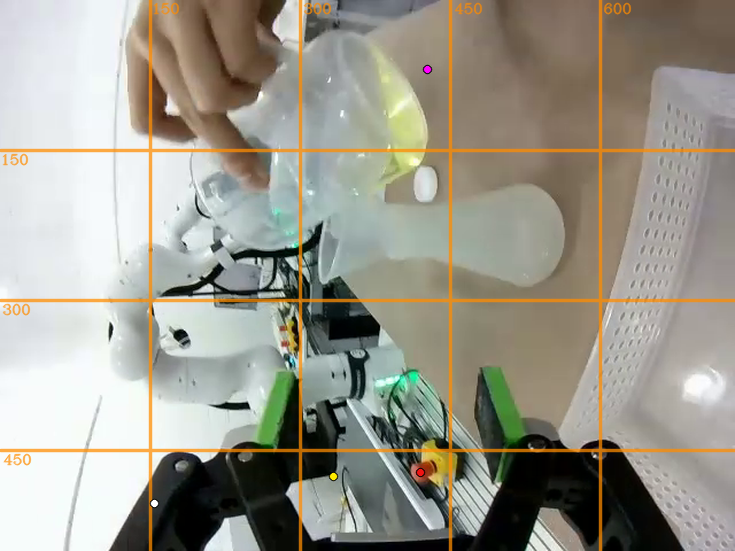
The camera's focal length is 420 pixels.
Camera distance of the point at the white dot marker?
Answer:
0.07 m
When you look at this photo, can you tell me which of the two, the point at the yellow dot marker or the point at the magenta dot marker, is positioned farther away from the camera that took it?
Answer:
the point at the yellow dot marker
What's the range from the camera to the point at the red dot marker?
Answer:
0.76 m
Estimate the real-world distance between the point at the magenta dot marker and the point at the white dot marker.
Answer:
0.67 m
